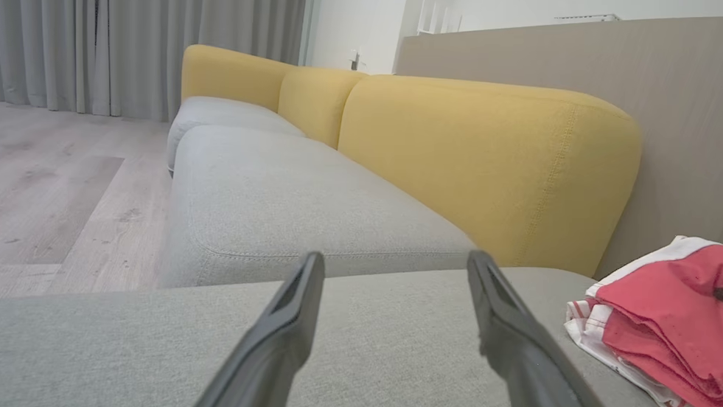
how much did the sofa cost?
i can't tell the price from a photo.
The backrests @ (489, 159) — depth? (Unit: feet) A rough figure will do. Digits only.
3
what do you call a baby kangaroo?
a baby kangaroo is called a joey.
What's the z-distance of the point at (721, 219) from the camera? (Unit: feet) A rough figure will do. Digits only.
2
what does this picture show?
it shows a robot gripper's view over a grey and yellow sofa with some folded red and white fabric off to the right.
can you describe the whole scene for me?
a long, low sofa with grey seats and yellow backrests stretches away from the camera over a pale wood-look floor, with grey curtains at the back. a folded red and white cloth sits on the right, and two dark gripper fingers reach in from the bottom.
